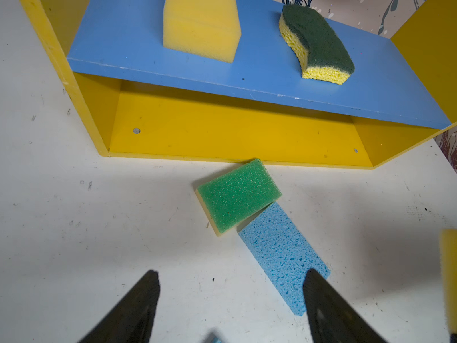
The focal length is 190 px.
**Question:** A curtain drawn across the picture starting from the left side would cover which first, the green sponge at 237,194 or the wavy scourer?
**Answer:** The green sponge

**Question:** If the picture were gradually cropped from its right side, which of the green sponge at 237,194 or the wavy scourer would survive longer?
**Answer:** The green sponge

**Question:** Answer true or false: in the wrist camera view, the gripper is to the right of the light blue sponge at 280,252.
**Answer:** False

